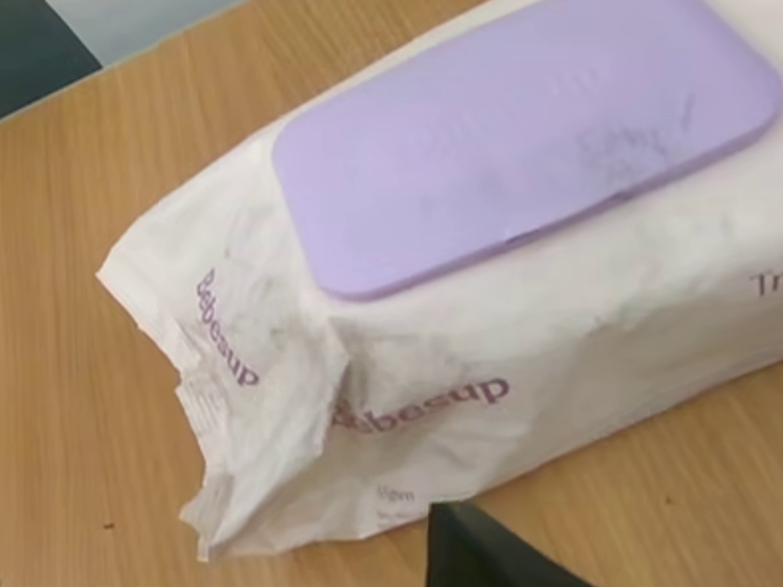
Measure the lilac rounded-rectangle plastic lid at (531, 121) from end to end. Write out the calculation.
Physical size ≈ 11.1 cm
Edge pixels: (293, 225), (737, 33)
Apparent size = √((737 - 293)² + (225 - 33)²) = 484 px
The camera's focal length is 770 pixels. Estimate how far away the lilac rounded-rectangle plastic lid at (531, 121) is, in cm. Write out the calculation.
Distance from the camera = focal length × physical size / apparent size = 770 × 11.1 / 484 = 17.7 cm
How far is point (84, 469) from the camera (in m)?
0.281
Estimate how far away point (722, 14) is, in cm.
18.2
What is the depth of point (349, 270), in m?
0.183
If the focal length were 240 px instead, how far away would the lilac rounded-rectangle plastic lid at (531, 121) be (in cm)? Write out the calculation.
Distance from the camera = focal length × physical size / apparent size = 240 × 11.1 / 484 = 5.5 cm
